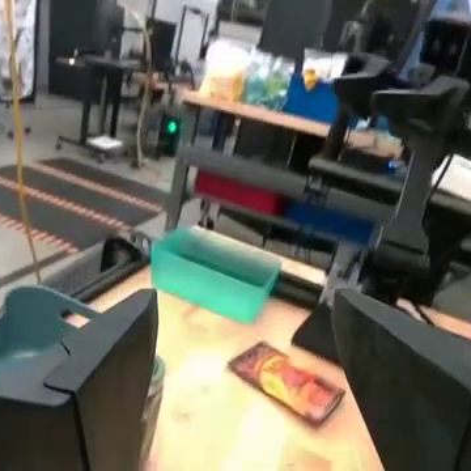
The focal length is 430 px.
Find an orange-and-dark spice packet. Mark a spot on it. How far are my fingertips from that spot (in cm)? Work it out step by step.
Where the fingertips would meet: pixel (242, 313), depth ≈ 11.0 cm
Orange-and-dark spice packet: pixel (292, 385), depth ≈ 49.6 cm
Ahead = object depth - fingertip depth = 49.6 - 11.0 = 38.6 cm
Right of the fingertips ≈ 9.4 cm
Down from the fingertips ≈ 15.2 cm
Distance = √(ahead² + right² + down²) = √(38.6² + 9.4² + 15.2²) = 42.5 cm
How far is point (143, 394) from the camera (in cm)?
9.1
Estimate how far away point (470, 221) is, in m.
1.02
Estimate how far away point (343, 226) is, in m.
2.37
